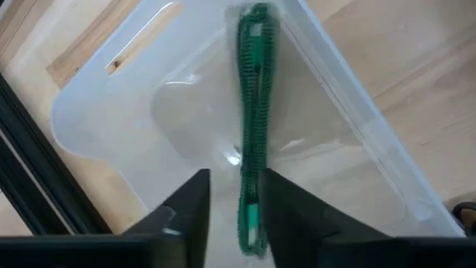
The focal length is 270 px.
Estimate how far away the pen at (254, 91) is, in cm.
19.6
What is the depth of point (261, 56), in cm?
17.4
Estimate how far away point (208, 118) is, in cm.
20.6
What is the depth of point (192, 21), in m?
0.193
